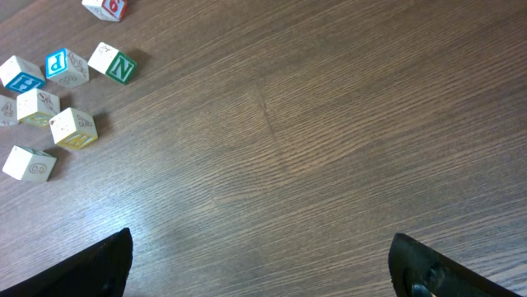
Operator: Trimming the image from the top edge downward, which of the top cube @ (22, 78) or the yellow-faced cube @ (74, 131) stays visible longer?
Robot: The yellow-faced cube.
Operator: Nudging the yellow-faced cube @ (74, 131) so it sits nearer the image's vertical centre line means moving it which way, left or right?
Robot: Right.
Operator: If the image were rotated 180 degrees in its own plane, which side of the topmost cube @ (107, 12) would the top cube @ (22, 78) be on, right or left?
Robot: Right.
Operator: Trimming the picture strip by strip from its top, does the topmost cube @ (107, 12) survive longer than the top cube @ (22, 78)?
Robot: No.
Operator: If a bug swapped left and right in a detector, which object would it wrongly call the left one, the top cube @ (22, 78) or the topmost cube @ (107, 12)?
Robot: The topmost cube.
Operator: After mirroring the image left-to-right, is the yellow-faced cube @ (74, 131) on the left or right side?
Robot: Right.
